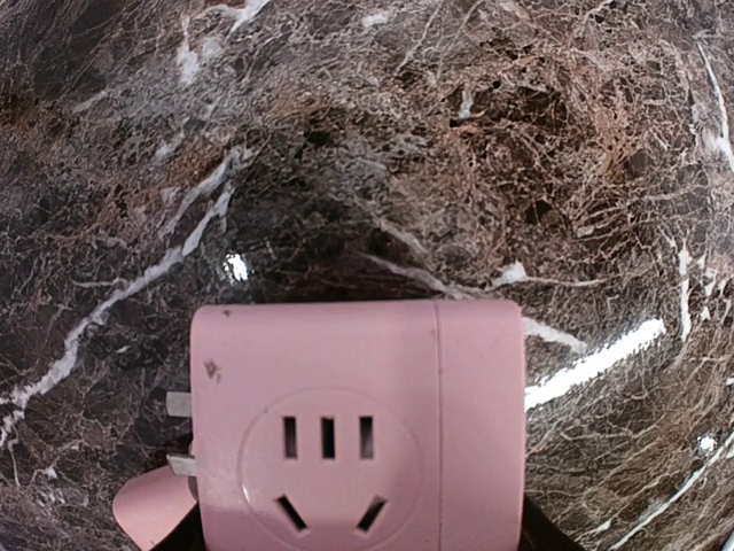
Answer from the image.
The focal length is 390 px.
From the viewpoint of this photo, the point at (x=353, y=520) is 6.6 cm away.
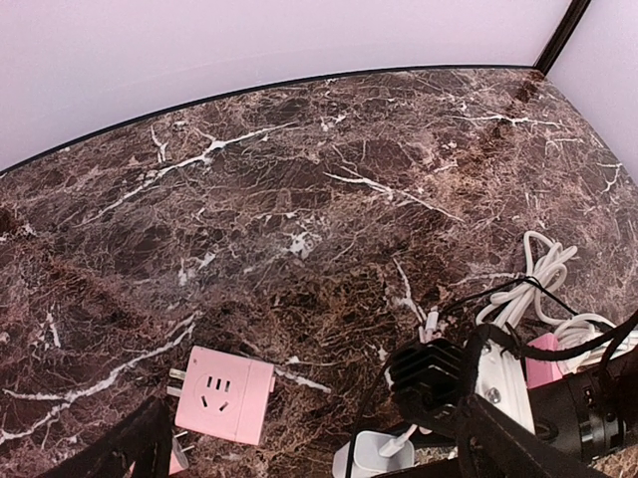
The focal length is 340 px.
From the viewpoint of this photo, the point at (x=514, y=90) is 54.2 cm away.
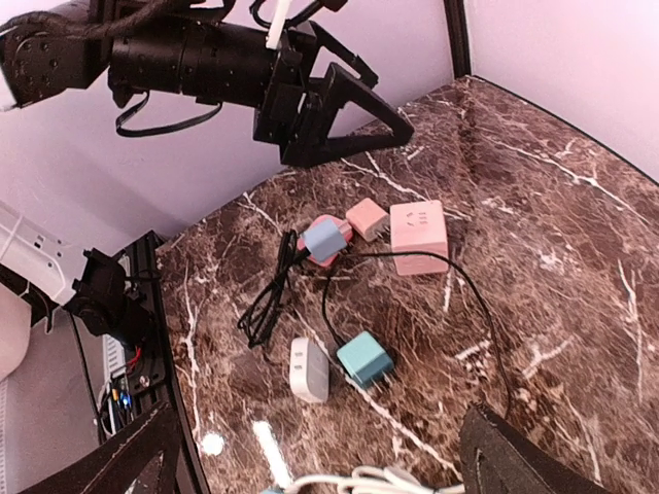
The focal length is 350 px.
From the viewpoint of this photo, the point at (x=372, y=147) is 22.0 cm away.
